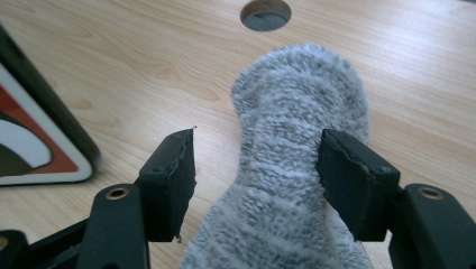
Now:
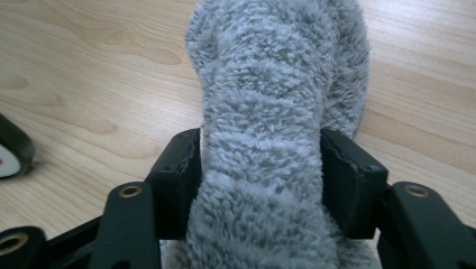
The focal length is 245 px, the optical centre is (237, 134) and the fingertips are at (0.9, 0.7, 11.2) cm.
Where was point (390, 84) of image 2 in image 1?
[387, 132]
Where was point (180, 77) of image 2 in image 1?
[218, 112]
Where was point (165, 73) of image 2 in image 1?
[206, 107]
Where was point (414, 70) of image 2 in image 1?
[407, 122]
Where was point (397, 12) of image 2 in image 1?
[395, 73]
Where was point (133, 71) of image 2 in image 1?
[179, 103]
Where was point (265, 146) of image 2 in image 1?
[290, 175]
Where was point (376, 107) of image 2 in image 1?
[376, 149]
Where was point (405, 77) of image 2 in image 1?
[400, 128]
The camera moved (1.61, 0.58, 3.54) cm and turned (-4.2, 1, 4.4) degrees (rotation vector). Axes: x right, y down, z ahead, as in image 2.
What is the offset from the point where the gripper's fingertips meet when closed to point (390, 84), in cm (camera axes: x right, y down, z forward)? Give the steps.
Same point in image 1: (387, 132)
Lens distortion: small
With the camera's turn undone = (387, 132) rotated by (4.2, -1, -4.4) degrees = (381, 103)
Shift in y = 103 - 84 = 19 px
Pixels from centre = 103 - 134 = -31 px
Depth = (focal length × move down - pixels from centre × move ahead) / shift = (245 × 0.58 - (-31) × 3.54) / 19 = (142.1 - (-109.74)) / 19 = 251.84 / 19 = 13.3 cm
Right of the camera = (x - centre x) × depth / focal length = (390 - 237) × 13.3 / 245 = 8.3 cm
Down from the camera = (y - centre y) × depth / focal length = (84 - 134) × 13.3 / 245 = -2.7 cm
From the fingertips = (right, down, depth) - fingertips = (8.3, -2.7, 13.3) - (0.9, 0.7, 11.2) = (7.4, -3.4, 2.1) cm
Between the fingers? no
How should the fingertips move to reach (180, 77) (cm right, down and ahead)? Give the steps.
Same point in image 1: (218, 112)
Lens distortion: small
With the camera's turn undone = (218, 112) rotated by (4.2, -1, -4.4) degrees = (211, 95)
Shift in x = 211 - 180 = 31 px
Pixels from centre = 211 - 237 = -26 px
Depth = (focal length × move right - pixels from centre × move ahead) / shift = (245 × 1.61 - (-26) × 3.54) / 31 = (394.45 - (-92.04)) / 31 = 486.49 / 31 = 15.7 cm
Right of the camera = (x - centre x) × depth / focal length = (180 - 237) × 15.7 / 245 = -3.7 cm
Down from the camera = (y - centre y) × depth / focal length = (77 - 134) × 15.7 / 245 = -3.7 cm
From the fingertips = (right, down, depth) - fingertips = (-3.7, -3.7, 15.7) - (0.9, 0.7, 11.2) = (-4.6, -4.4, 4.5) cm
Between the fingers? no
